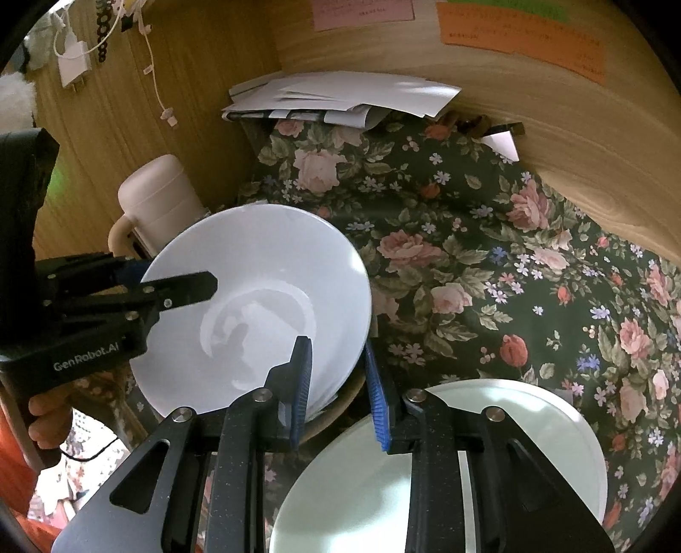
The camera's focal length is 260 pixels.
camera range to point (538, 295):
0.184 m
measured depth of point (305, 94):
0.199 m
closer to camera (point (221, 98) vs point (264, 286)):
point (264, 286)
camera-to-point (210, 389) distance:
0.143 m
